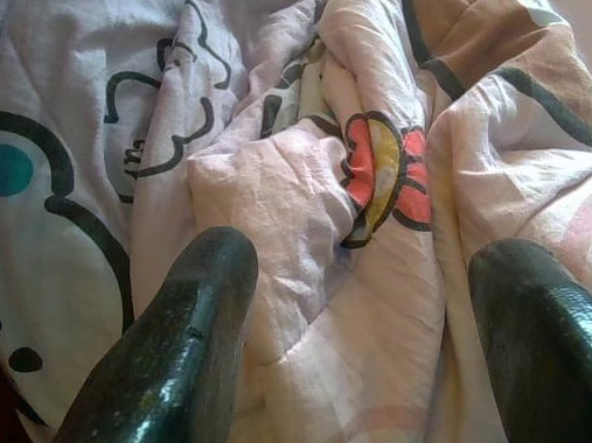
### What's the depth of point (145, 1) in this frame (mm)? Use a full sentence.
The scene depth at point (145, 1) is 281 millimetres.

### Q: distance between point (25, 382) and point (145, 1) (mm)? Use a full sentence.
Between point (25, 382) and point (145, 1), the distance is 244 millimetres.

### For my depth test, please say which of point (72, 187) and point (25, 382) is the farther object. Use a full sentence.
Comparing point (25, 382) and point (72, 187), the more distant object is point (25, 382).

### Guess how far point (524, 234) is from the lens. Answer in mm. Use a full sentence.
The z-distance from the camera to point (524, 234) is 200 millimetres.

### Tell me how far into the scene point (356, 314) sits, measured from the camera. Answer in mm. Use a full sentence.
The camera is separated from point (356, 314) by 223 millimetres.

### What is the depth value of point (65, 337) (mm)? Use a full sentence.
In camera coordinates, point (65, 337) has a depth of 279 millimetres.

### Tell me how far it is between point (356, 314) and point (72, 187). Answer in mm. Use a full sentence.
The distance of point (356, 314) from point (72, 187) is about 163 millimetres.

